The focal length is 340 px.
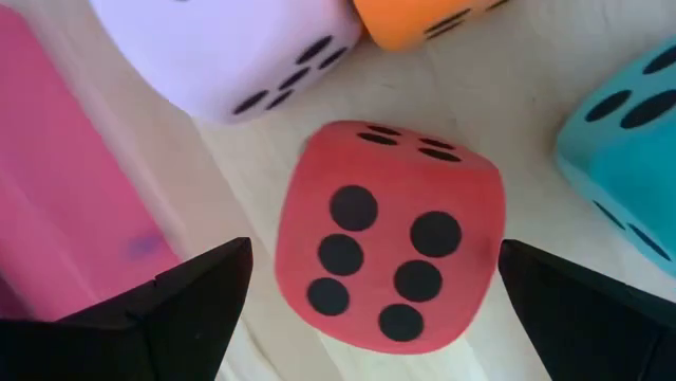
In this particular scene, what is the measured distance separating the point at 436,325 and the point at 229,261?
9.0 centimetres

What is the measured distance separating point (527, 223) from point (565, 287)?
5.29 inches

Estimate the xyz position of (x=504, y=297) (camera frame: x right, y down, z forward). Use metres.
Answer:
(0.102, 0.065, 0.213)

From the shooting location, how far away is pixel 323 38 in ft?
0.431

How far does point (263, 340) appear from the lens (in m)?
0.262

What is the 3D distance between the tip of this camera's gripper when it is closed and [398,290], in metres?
0.036

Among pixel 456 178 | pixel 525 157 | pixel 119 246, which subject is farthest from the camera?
pixel 119 246

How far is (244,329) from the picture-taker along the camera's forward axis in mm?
264

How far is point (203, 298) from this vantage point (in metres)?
0.078

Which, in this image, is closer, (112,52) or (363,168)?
(363,168)

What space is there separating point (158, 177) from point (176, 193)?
0.70 inches

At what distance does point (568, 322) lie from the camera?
0.078m

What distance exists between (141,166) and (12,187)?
133 millimetres

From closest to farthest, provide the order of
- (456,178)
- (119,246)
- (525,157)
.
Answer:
(456,178), (525,157), (119,246)

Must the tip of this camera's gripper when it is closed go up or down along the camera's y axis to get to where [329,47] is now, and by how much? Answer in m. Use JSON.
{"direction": "up", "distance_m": 0.081}

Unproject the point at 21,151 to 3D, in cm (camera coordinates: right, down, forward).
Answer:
(-25.7, -3.4, 27.2)

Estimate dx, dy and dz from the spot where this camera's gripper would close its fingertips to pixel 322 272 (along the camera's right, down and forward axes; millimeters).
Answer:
(-18, 13, 32)

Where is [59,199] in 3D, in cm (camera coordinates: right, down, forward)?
(-22.9, 0.4, 27.5)

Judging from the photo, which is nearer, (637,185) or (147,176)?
(637,185)

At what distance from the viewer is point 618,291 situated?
0.071 metres

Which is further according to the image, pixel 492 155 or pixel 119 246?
pixel 119 246

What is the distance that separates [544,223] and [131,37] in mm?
223

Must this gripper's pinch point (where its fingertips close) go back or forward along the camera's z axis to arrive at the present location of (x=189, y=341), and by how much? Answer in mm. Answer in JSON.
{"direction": "back", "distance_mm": 36}

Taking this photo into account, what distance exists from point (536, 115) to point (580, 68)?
3.0 centimetres

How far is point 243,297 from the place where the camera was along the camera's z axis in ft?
0.328

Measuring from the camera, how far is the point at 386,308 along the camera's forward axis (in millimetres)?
140

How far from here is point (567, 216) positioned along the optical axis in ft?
0.636
